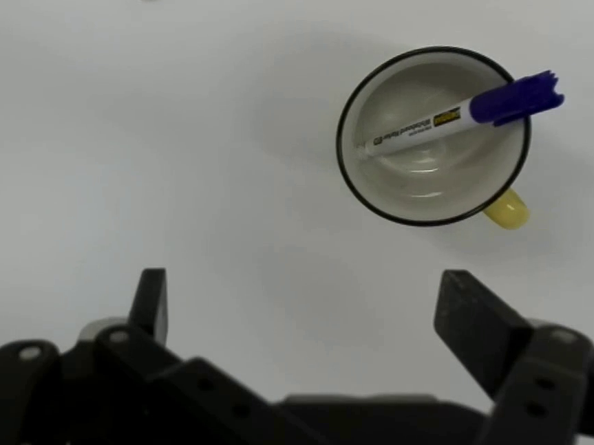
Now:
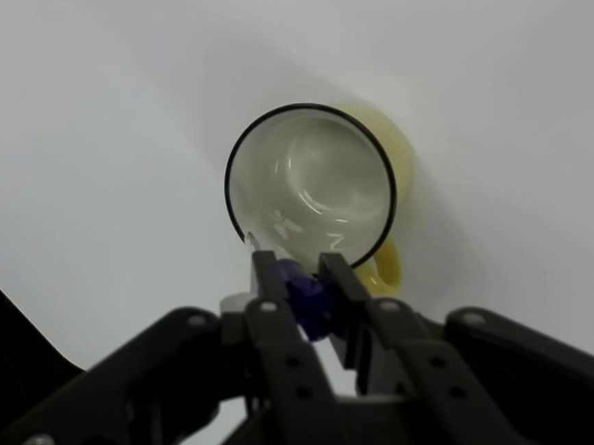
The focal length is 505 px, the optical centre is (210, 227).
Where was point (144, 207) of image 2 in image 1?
[198, 256]
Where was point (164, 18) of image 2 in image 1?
[181, 75]
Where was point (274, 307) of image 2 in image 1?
on the gripper
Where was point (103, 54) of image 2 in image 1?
[124, 123]
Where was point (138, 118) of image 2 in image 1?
[173, 173]
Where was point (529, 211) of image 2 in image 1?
[578, 154]
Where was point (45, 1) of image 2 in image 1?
[52, 89]
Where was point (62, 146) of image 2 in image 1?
[98, 222]
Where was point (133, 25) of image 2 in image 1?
[149, 88]
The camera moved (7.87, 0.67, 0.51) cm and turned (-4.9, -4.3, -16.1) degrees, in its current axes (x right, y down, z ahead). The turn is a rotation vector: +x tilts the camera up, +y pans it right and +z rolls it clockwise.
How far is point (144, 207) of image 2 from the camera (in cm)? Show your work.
Match in image 1: (198, 256)
Lens distortion: small
Without the rotation = (198, 256) rotated by (4.9, 4.3, 16.1) degrees = (234, 214)
Shift in x = 234 - 144 = 90 px
Pixels from centre = 234 - 210 = 24 px
Depth = (focal length · move right - pixels from centre · move ahead) / shift = (505 · 7.87 - 24 · 0.51) / 90 = (3974.35 - 12.24) / 90 = 3962.11 / 90 = 44.0 cm
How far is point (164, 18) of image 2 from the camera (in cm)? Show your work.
Match in image 1: (181, 75)
Lens distortion: small
Without the rotation = (181, 75) rotated by (4.9, 4.3, 16.1) degrees = (269, 30)
Shift in x = 269 - 164 = 105 px
Pixels from centre = 269 - 210 = 59 px
Depth = (focal length · move right - pixels from centre · move ahead) / shift = (505 · 7.87 - 59 · 0.51) / 105 = (3974.35 - 30.09) / 105 = 3944.26 / 105 = 37.6 cm
